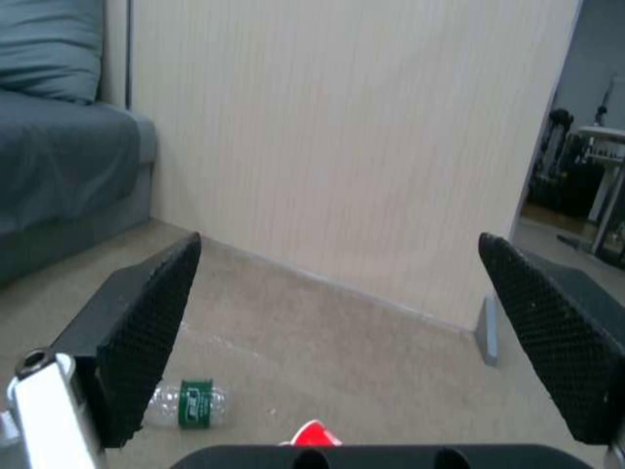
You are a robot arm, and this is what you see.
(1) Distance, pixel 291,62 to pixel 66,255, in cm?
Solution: 79.2 centimetres or so.
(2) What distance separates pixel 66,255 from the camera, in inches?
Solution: I'd estimate 35.7 inches.
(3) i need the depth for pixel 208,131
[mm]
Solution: Around 1130 millimetres.
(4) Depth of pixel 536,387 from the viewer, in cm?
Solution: The camera is 91.4 centimetres from pixel 536,387.
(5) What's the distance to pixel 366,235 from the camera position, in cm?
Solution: Roughly 110.2 centimetres from the viewpoint.
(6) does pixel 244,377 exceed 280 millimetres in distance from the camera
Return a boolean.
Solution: true
